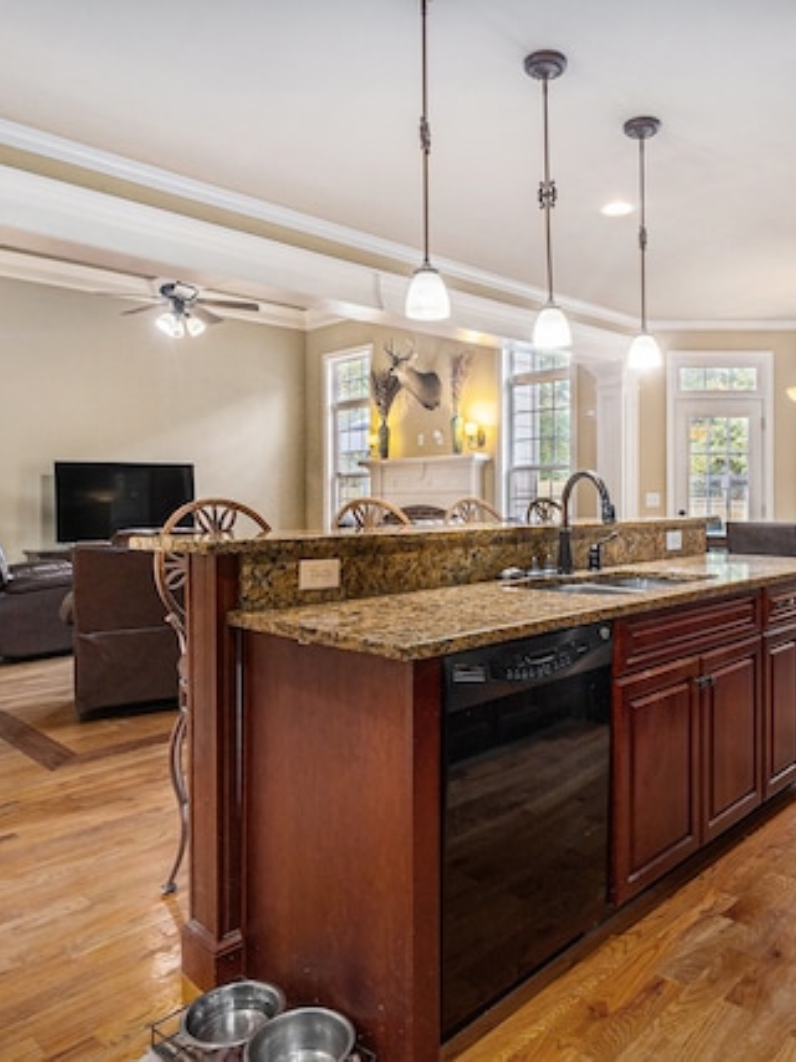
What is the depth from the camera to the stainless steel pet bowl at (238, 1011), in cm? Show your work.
Edge pixels: (178, 1035), (284, 996)
Real size across the line of sight ≈ 24.0 cm
Size in pixels = √((284 − 178)² + (1035 − 996)²) = 113 px
Focal length ≈ 810 px
Distance = focal length × real size / size in pixels = 810 × 24.0 / 113 = 172.0 cm
